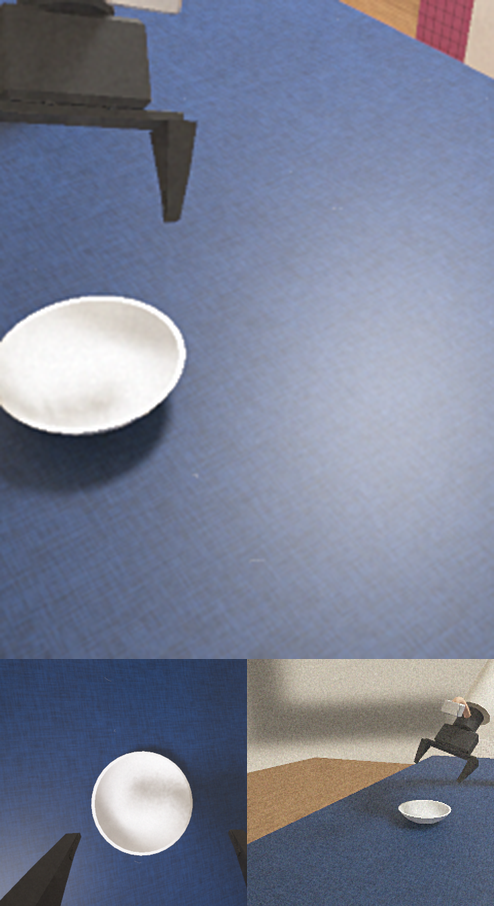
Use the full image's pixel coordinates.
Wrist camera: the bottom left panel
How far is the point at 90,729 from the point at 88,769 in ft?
0.154

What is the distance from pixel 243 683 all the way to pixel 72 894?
0.374m

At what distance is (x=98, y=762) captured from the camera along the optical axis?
0.227 metres

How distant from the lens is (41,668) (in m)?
0.231

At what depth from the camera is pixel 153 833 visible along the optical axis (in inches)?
8.51

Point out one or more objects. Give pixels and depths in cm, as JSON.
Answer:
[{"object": "bowl", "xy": [141, 803], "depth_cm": 22.3}]

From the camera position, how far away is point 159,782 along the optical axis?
0.228m

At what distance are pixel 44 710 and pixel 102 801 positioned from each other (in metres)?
0.118

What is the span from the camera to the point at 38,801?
8.45 inches

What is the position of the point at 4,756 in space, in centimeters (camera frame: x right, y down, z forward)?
(-11.7, -2.5, 21.6)

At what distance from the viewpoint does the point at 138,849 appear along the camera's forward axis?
199mm

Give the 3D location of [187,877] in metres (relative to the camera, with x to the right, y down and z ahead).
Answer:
(0.083, 0.124, 0.224)

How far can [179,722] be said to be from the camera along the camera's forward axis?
0.246 metres

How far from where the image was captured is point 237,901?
22.8 centimetres
